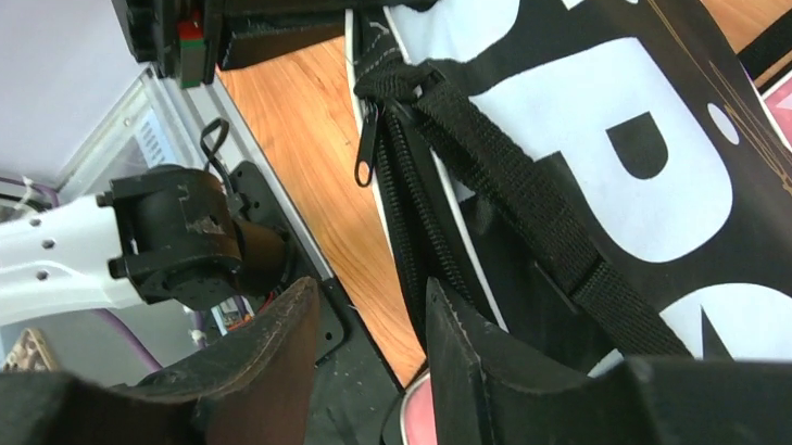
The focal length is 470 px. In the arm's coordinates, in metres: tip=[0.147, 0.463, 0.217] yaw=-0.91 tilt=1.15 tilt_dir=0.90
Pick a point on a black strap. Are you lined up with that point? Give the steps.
Black strap: pixel (480, 154)
Going straight down, the gripper lands at: (500, 313)
Offset right in the picture ≈ 0.046 m (measured parallel to the ground, though from here the point appears left of the landing spot)
Offset up in the picture ≈ 0.034 m
Picture right, in the arm's axes = (cos(yaw), sin(yaw)) = (cos(-0.91), sin(-0.91)) = (0.614, -0.790)
Picture up, in the arm's axes = (-sin(yaw), cos(yaw)) = (0.790, 0.614)
Move = offset right · picture right + offset up · picture up = 0.046 · (0.614, -0.790) + 0.034 · (0.790, 0.614) = (0.055, -0.015) m
Target = tip + move = (0.147, 0.463) + (0.055, -0.015) = (0.202, 0.448) m
Length of the move = √(0.055² + (-0.015)²) = 0.057 m
Lined up (within 0.02 m)? 0.057 ≥ 0.02, so no
